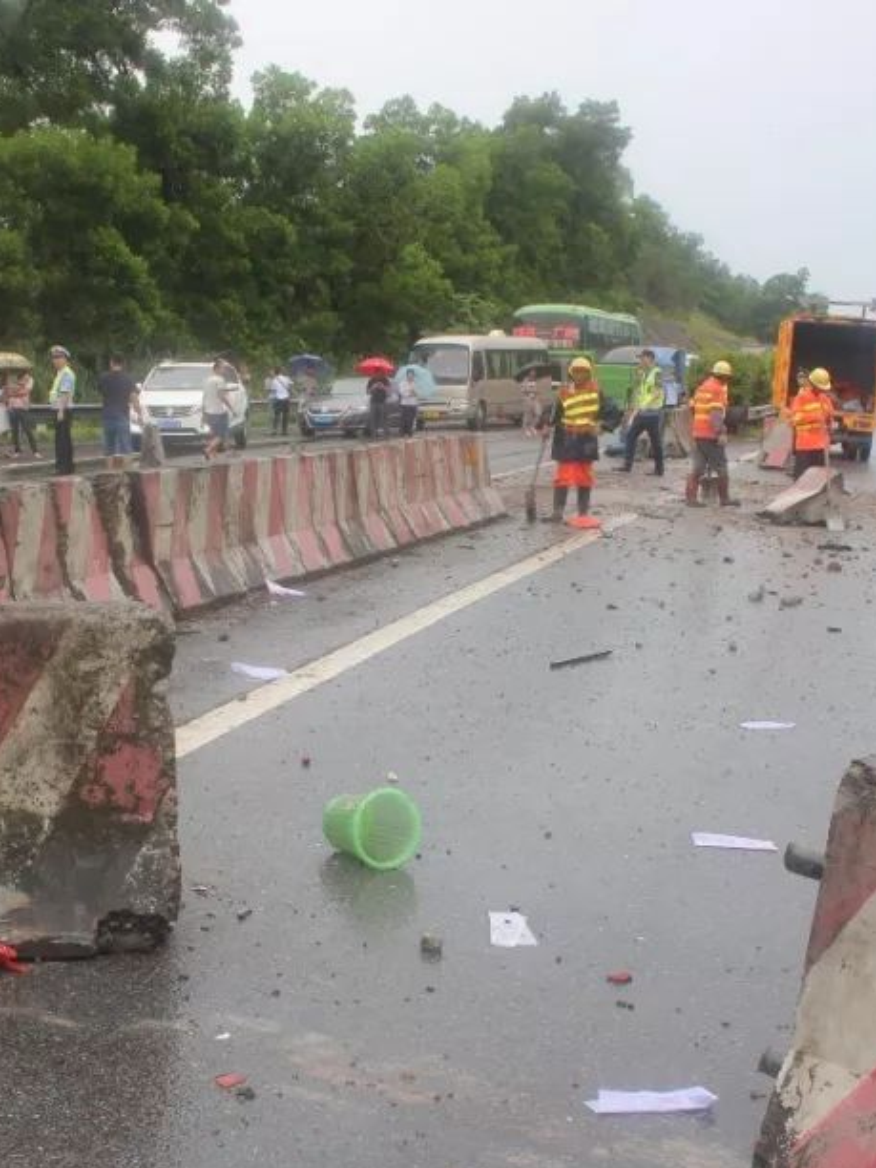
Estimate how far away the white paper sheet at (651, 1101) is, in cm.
387.0
